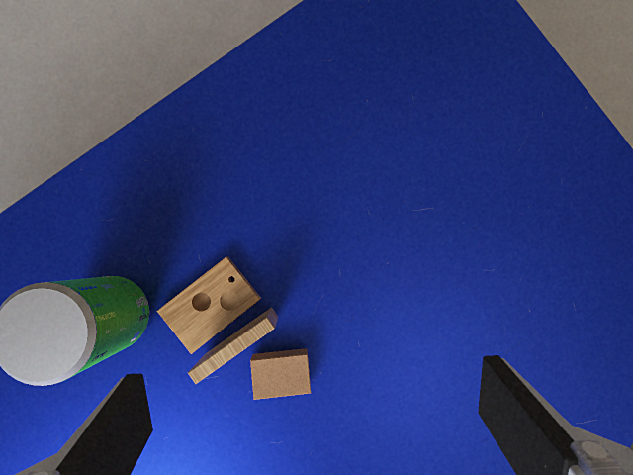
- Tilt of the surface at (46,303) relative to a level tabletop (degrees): 0
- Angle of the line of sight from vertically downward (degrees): 4
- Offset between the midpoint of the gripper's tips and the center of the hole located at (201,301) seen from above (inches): 4
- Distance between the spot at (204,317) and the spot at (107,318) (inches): 4
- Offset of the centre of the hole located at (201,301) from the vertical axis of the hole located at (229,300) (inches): 1
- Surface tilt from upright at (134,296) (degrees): 0
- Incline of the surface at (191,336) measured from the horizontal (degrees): 0
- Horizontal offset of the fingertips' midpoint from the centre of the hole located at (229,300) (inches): 3
